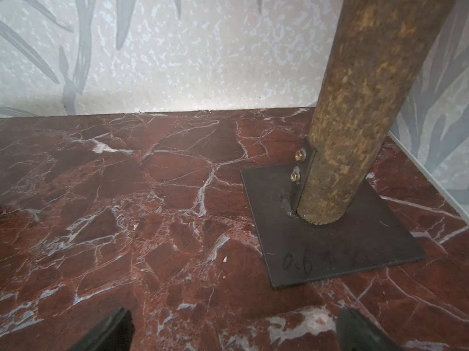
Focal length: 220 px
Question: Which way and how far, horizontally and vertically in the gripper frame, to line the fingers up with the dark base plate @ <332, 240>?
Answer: 3.7 in right; 1.7 in down.

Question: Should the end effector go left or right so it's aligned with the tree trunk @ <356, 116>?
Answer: Right.

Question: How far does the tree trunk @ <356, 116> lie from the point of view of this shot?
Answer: 5.5 in.

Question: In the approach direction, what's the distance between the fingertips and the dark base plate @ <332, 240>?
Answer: 4.2 in.

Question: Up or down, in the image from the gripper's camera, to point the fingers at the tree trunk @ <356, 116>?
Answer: Up.

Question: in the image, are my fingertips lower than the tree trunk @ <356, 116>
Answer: Yes.

